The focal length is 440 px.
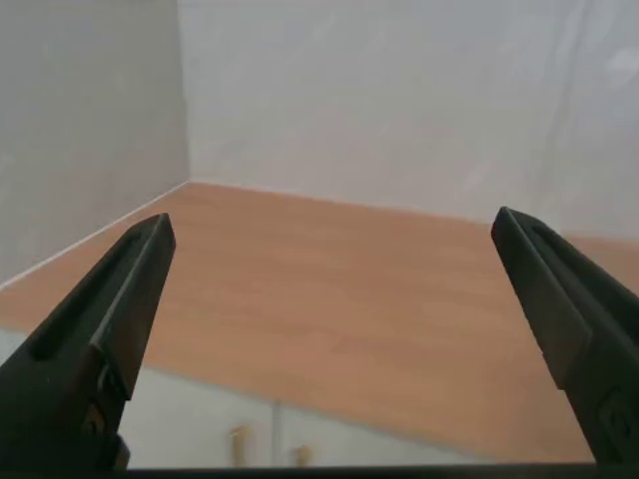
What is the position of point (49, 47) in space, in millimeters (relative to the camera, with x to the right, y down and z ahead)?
(-402, -287, 633)

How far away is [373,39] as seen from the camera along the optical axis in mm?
836

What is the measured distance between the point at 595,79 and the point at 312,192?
575mm

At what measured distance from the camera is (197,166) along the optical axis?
41.19 inches

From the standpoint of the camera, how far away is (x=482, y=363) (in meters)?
0.507

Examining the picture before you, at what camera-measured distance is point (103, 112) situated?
2.456 ft

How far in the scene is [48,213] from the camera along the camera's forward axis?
2.204 ft

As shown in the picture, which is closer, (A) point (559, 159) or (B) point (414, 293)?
(B) point (414, 293)

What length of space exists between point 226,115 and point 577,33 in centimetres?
68.5

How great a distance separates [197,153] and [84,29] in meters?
0.381

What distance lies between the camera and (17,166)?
24.06 inches

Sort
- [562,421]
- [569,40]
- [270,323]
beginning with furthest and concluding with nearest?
[569,40]
[270,323]
[562,421]

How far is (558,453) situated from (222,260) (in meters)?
0.511

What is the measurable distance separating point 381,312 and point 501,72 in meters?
0.520

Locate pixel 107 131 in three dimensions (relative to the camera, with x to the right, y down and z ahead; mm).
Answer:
(-377, -193, 761)

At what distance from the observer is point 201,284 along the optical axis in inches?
25.22

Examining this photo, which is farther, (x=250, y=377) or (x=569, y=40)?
(x=569, y=40)

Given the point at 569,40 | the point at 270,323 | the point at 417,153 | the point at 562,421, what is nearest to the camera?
the point at 562,421

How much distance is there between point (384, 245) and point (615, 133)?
46.8 centimetres

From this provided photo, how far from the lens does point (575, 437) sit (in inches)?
16.43

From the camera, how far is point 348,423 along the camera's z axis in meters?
0.440

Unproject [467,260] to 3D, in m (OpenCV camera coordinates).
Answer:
(0.247, 0.035, 0.734)

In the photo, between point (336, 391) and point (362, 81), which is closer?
point (336, 391)
